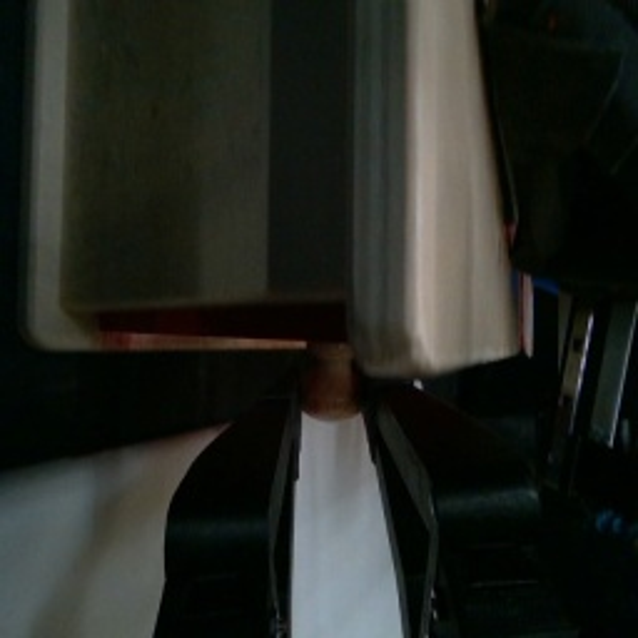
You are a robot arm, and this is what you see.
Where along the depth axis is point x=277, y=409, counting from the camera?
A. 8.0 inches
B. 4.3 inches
B
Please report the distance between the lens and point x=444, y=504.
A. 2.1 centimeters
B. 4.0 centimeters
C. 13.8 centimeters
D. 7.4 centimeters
D
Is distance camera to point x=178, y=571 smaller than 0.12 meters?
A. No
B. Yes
B
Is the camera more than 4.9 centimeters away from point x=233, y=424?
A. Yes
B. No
A
